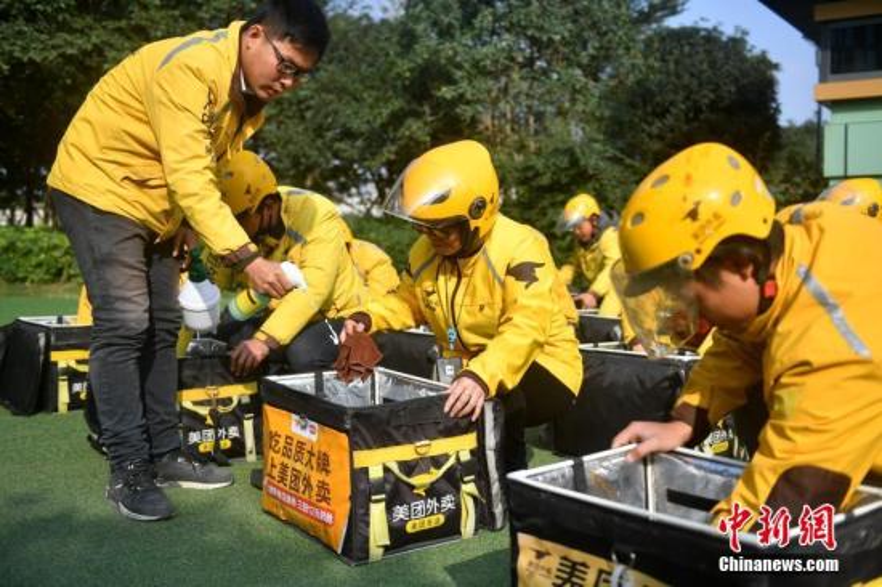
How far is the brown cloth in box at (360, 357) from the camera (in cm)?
366.2
